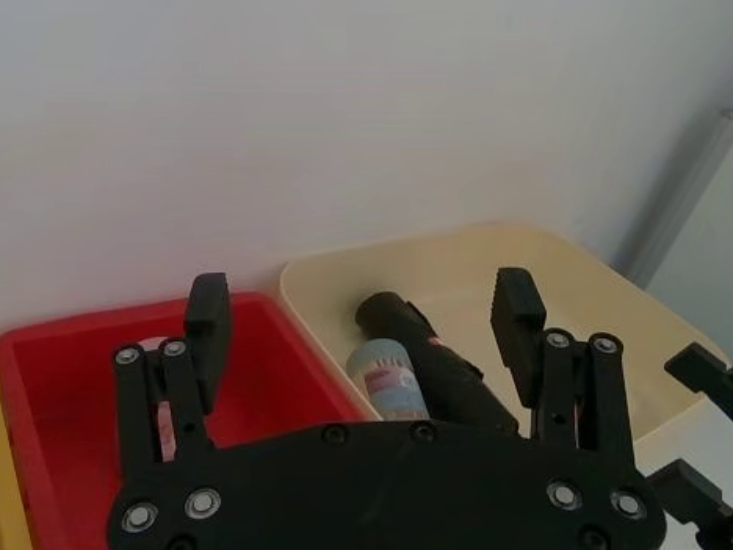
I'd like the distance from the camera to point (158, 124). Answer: around 13.7in
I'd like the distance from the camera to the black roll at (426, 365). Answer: around 18.0in
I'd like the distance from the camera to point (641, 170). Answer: around 28.9in
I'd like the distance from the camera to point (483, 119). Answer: around 20.8in
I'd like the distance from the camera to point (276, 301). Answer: around 18.6in
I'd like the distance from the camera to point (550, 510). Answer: around 4.3in
